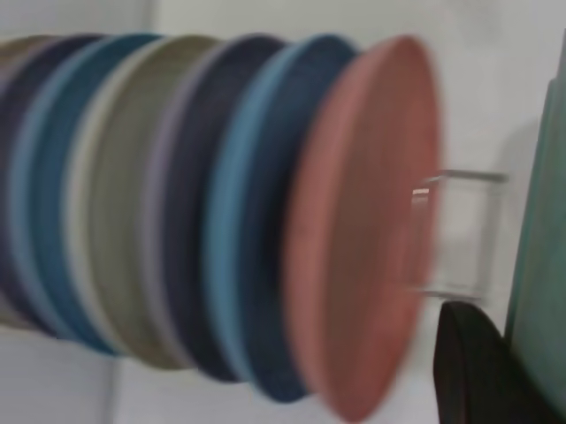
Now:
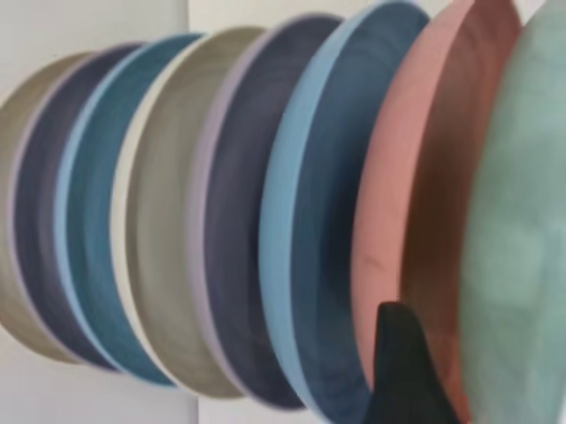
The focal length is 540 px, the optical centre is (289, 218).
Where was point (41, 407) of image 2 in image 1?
out of view
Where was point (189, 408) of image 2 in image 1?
[96, 386]
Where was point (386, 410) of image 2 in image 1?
on the gripper
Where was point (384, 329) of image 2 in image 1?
on the gripper
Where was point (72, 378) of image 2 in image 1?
out of view
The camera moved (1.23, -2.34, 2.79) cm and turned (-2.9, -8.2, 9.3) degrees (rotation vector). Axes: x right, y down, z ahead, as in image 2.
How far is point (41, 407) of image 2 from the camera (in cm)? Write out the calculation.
In image 1: out of view, so can't triangulate
Depth ≈ 49.0 cm
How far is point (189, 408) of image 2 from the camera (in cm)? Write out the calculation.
In image 1: (96, 386)
Lens distortion: small
Corrected for the turn = (96, 386) rotated by (2.9, 8.2, -9.3) degrees = (207, 372)
Shift in y = 372 - 408 = -36 px
Pixels from centre = 372 - 218 = 154 px
Depth = (focal length × move down - pixels from centre × move ahead) / shift = (540 × (-2.34) - 154 × 2.79) / (-36) = (-1263.6 - 429.66) / (-36) = -1693.26 / (-36) = 47.0 cm
